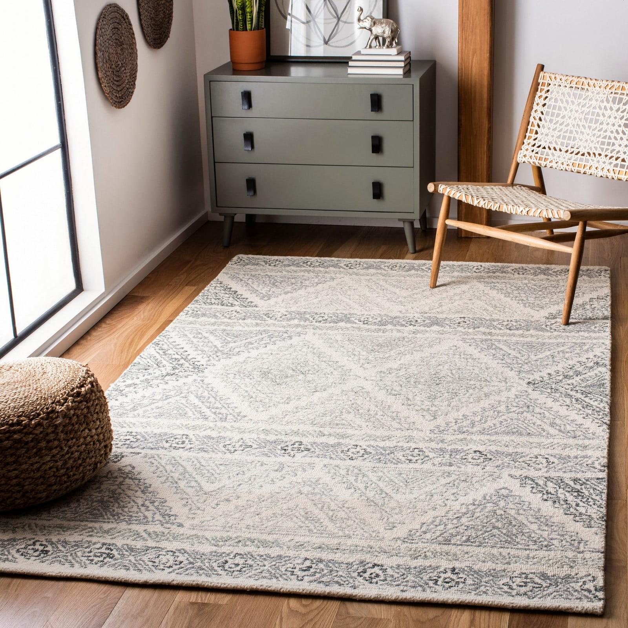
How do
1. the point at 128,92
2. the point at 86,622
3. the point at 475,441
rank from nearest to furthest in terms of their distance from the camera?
the point at 86,622 → the point at 475,441 → the point at 128,92

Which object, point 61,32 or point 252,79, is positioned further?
point 252,79

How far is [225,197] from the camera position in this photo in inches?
144

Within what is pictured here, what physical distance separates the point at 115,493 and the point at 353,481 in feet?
1.84

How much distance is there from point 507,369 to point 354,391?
478mm

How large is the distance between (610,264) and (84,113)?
82.9 inches

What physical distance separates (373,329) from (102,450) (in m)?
1.13

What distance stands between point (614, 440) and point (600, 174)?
1.35 meters

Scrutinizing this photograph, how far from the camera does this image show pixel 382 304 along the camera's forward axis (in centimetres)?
302

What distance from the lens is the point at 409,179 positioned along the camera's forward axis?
11.3ft

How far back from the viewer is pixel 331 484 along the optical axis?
1.98 metres

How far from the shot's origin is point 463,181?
3.65m

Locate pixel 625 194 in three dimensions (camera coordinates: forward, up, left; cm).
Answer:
(369, 53, -138)

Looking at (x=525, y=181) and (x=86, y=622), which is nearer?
(x=86, y=622)

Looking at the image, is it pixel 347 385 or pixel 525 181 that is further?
pixel 525 181

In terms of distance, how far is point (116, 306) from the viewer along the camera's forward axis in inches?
124

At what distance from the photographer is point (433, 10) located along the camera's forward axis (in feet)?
12.0

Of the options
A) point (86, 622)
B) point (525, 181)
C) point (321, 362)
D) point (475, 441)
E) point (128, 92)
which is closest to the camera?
point (86, 622)

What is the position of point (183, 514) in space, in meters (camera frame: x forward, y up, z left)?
(1.88, -0.45, 0.30)

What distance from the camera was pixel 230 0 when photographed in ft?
11.7

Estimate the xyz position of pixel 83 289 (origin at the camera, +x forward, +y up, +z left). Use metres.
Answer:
(3.10, 0.09, 0.86)

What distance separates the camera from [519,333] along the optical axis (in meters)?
2.75

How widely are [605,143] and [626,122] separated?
0.15m
